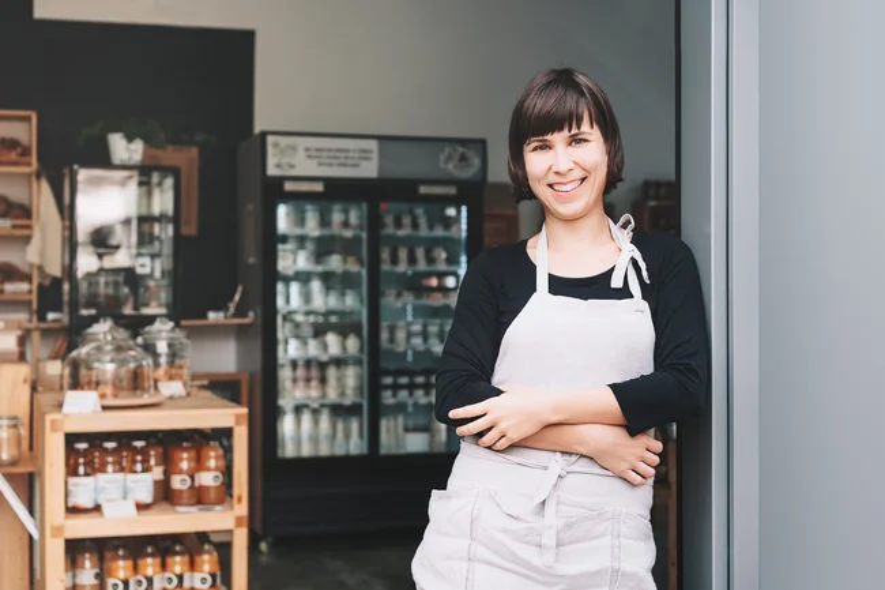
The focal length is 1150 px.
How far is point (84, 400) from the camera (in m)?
3.58
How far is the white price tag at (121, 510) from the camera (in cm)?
356.3
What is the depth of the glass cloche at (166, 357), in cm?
469.1
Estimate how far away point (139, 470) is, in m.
3.64
